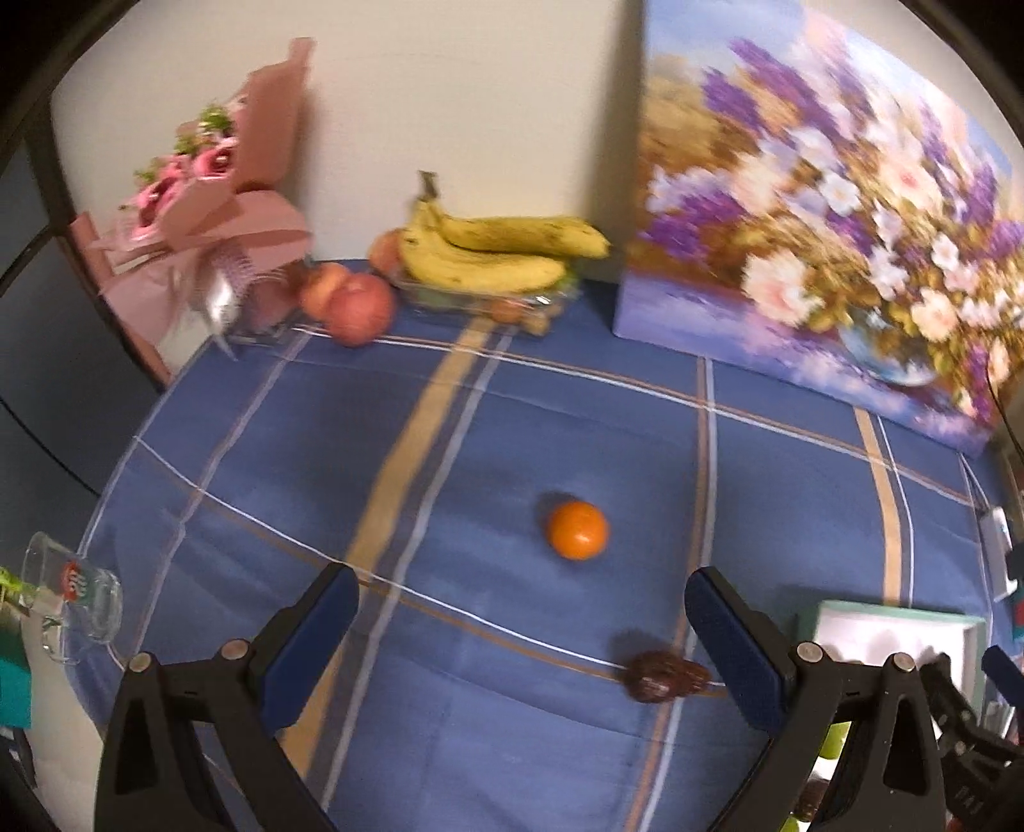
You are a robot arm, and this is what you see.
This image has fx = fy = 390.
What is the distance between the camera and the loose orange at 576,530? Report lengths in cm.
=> 23.6 centimetres.
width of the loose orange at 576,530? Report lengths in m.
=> 0.038 metres.
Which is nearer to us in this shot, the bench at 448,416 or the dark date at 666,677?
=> The dark date.
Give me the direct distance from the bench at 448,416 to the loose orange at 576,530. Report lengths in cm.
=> 14.5 centimetres.
